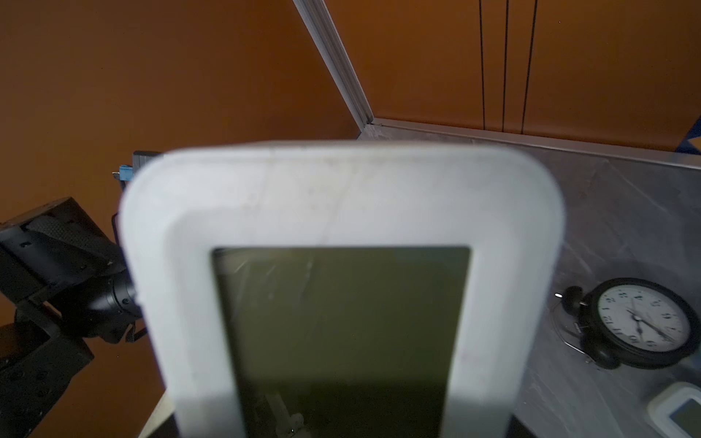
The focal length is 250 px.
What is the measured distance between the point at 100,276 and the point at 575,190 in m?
0.64

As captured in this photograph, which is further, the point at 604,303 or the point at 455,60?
the point at 455,60

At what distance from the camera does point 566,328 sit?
1.073 feet

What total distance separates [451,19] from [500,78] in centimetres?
13.3

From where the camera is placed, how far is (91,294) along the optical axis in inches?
9.04

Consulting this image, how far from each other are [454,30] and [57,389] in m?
0.65

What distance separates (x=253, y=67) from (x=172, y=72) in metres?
0.15

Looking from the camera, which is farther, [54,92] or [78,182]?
[78,182]

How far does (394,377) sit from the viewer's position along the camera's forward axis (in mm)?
60

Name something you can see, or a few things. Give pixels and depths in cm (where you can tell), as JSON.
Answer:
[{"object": "small white digital clock", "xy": [680, 413]}, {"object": "white digital alarm clock", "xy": [342, 212], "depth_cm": 4.6}, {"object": "black round clock", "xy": [641, 322]}]

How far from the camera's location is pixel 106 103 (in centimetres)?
38.6

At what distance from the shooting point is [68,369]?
20.7cm

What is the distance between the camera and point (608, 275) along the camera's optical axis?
0.33 meters

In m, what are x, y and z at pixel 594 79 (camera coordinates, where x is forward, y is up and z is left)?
(0.369, 0.189, -0.379)

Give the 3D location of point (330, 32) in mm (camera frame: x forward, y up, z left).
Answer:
(584, 403, 31)

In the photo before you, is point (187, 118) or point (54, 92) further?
point (187, 118)

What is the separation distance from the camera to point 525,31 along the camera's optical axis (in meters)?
0.37

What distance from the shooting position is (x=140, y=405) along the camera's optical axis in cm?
54.8
